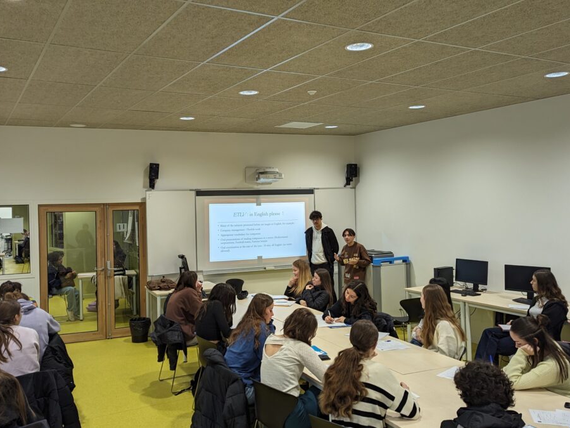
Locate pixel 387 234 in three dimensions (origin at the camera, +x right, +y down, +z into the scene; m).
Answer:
(1.72, 0.34, 8.76)

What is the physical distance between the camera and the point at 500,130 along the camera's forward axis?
675cm

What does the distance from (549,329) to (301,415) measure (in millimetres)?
2871

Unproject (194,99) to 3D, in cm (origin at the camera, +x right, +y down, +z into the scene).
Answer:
(-99, -125, 558)

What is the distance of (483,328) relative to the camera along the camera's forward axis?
7116 millimetres

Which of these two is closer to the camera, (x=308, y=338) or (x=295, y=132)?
(x=308, y=338)

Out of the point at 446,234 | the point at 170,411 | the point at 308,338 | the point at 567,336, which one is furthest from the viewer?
the point at 446,234

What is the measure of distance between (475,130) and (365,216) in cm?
273

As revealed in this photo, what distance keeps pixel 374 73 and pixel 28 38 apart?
283cm

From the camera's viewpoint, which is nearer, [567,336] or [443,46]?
[443,46]

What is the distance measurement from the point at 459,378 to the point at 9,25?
128 inches

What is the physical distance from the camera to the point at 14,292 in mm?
5324

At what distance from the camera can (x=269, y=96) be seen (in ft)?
18.2

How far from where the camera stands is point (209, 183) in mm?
8334

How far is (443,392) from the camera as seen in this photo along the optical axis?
130 inches

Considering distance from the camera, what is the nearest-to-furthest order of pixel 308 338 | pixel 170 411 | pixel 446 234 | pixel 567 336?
1. pixel 308 338
2. pixel 170 411
3. pixel 567 336
4. pixel 446 234

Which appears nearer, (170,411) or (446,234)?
(170,411)

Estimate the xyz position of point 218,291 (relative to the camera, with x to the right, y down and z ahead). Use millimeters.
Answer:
(-648, 748, 4971)

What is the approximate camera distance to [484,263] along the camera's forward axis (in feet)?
22.2

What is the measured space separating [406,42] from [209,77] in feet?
5.80

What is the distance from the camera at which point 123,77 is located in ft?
14.7

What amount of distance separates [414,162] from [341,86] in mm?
3358

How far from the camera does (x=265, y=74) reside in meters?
4.56
